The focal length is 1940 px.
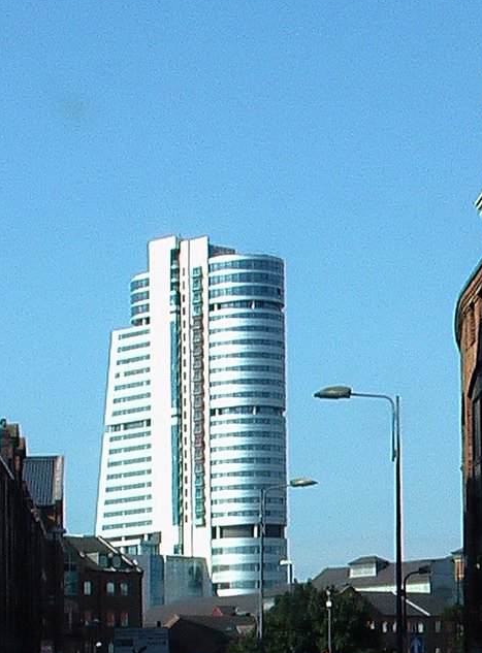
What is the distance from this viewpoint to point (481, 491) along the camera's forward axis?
52.7 m

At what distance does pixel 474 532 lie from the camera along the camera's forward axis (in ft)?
178

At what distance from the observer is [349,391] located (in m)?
52.0

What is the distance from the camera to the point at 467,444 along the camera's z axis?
183 ft

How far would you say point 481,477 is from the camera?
52.8m

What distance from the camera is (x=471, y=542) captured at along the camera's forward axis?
5496cm

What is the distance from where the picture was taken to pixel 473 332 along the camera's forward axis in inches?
2168

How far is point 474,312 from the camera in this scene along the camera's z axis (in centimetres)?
5468

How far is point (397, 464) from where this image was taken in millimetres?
52876
